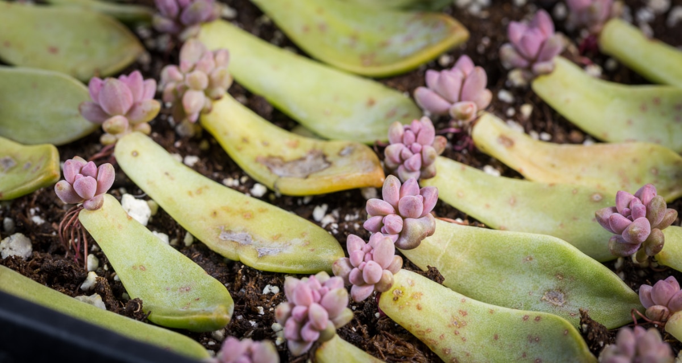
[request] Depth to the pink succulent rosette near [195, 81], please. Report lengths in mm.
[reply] Estimated at 184 millimeters.
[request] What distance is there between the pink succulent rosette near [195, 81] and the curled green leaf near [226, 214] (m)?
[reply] Roughly 0.028 meters in a straight line.
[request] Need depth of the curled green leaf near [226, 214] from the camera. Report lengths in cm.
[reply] About 17.5 centimeters from the camera.
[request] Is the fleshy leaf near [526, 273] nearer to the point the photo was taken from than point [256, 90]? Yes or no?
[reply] Yes.
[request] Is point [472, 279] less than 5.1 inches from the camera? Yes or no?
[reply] No.
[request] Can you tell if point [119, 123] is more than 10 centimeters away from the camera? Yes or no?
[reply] Yes.
